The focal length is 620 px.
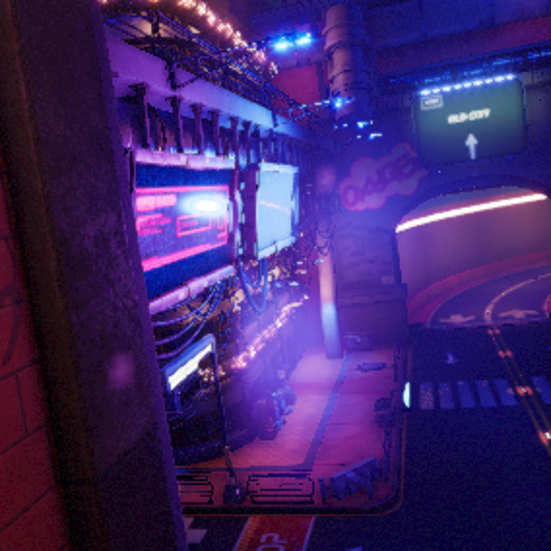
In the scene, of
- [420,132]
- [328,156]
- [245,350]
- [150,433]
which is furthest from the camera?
[420,132]

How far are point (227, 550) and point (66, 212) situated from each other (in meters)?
21.2

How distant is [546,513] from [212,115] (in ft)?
60.3

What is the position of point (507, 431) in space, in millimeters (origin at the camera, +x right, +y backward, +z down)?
(11000, -30692, 7432)

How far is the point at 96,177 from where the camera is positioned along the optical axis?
542 cm

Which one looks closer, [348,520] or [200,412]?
[348,520]

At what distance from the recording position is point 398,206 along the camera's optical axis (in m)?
47.9

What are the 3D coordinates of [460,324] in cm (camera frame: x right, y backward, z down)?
(1532, -5313, 405)

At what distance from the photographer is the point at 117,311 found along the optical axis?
555 cm

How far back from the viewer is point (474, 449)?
2921 cm

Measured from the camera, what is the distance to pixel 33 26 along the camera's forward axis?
471 centimetres

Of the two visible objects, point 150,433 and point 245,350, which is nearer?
point 150,433

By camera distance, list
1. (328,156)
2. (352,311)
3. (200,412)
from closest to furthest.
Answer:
(200,412) < (328,156) < (352,311)

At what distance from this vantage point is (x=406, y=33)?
47.3m

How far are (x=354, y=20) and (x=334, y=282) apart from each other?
743 inches

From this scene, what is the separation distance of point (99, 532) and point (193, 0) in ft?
98.4

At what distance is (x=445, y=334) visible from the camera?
1991 inches

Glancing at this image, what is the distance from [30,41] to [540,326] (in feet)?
164

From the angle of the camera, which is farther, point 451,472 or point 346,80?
point 346,80

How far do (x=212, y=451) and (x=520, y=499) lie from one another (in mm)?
14187

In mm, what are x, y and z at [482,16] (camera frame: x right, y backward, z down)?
(14991, -46090, -19058)

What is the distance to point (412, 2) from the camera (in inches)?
1857

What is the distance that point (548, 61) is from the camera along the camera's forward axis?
4656 cm
